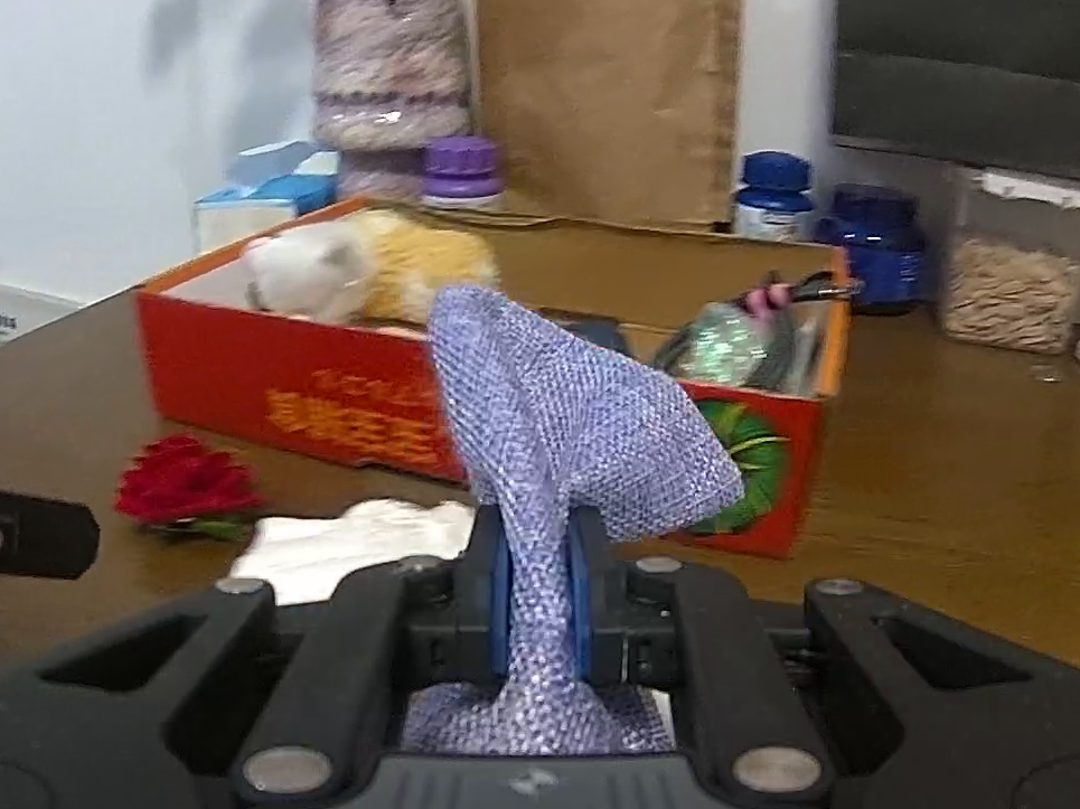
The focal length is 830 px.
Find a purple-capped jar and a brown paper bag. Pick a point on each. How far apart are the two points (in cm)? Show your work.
Purple-capped jar: at (462, 176), depth ~ 60.9 cm
Brown paper bag: at (604, 35), depth ~ 58.1 cm
Gap in the image plane ~ 14.6 cm
Depth gap = 60.9 - 58.1 = 2.8 cm
Straight-line distance = sqrt(gap in the image plane**2 + depth gap**2) = sqrt(14.6**2 + 2.8**2) = 14.9 cm
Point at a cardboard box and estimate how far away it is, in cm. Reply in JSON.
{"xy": [338, 393], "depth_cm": 34.8}
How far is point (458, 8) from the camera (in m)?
0.630
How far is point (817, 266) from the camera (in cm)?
47.3
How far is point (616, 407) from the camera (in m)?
0.169
